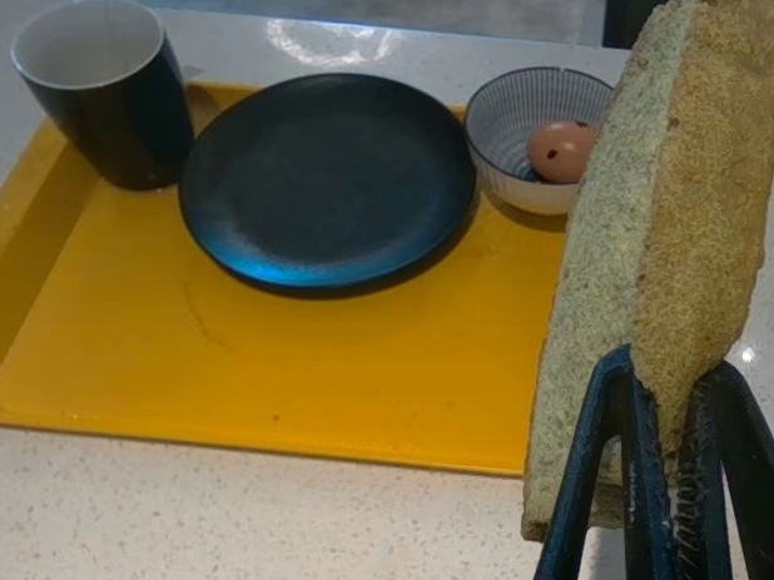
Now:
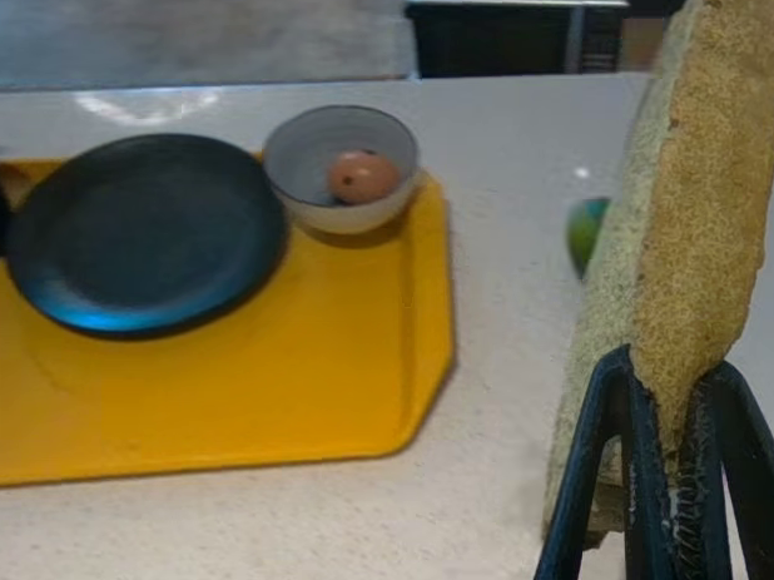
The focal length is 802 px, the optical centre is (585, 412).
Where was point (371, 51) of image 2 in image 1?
[559, 21]
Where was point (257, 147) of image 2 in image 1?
[458, 102]
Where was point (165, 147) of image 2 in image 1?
[358, 89]
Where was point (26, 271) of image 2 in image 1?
[198, 204]
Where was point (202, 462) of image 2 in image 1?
[347, 451]
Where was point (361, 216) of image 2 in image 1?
[557, 195]
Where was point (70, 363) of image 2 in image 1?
[226, 313]
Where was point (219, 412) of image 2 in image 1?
[373, 395]
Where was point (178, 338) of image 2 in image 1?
[341, 303]
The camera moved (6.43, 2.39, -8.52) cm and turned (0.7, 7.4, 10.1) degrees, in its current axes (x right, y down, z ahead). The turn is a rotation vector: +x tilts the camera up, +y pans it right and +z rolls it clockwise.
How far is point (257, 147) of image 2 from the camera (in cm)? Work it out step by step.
Same point in image 1: (458, 102)
Lens distortion: small
With the camera's turn undone = (458, 102) rotated by (-0.7, -7.4, -10.1) degrees = (296, 140)
Shift in x = 296 − 257 = 39 px
Pixels from centre = 296 − 585 = -289 px
Depth = (focal length × move right − pixels from centre × move ahead) ÷ shift = (802 × 6.43 − (-289) × (-8.52)) ÷ 39 = (5156.86 − 2462.28) ÷ 39 = 2694.58 ÷ 39 = 69.1 cm
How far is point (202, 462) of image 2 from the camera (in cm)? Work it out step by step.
Same point in image 1: (347, 451)
Lens distortion: small
With the camera's turn undone = (347, 451) rotated by (-0.7, -7.4, -10.1) degrees = (242, 515)
Shift in y = 515 − 462 = 53 px
Pixels from centre = 515 − 412 = 103 px
Depth = (focal length × move down − pixels from centre × move ahead) ÷ shift = (802 × 2.39 − 103 × (-8.52)) ÷ 53 = (1916.78 − (-877.56)) ÷ 53 = 2794.34 ÷ 53 = 52.7 cm
